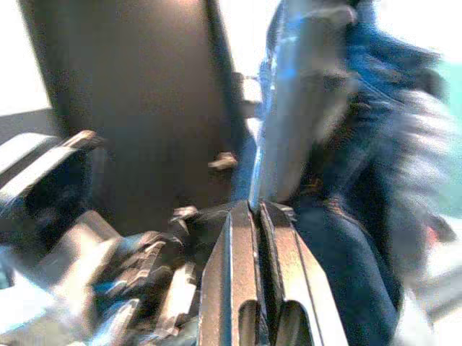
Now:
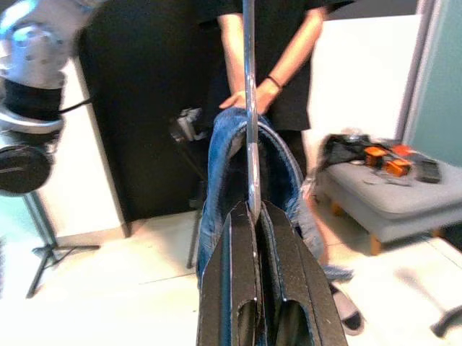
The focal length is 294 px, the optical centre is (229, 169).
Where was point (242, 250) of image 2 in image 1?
on the gripper
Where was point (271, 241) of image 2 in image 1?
on the gripper
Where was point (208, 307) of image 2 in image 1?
on the gripper
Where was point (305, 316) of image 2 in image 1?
on the gripper
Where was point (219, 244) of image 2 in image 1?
on the gripper
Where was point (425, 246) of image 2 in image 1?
out of view
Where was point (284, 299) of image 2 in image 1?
on the gripper
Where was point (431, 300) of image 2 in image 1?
out of view
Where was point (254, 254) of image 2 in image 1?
on the gripper
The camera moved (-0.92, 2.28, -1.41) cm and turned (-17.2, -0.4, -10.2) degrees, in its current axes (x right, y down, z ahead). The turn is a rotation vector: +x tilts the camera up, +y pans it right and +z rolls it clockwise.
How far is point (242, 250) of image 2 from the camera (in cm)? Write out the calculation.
Same point in image 1: it moves with the camera, so can't triangulate
Estimated depth: about 7.5 cm
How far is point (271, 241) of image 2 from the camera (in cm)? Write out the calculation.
Same point in image 1: it moves with the camera, so can't triangulate
Estimated depth: about 8.0 cm
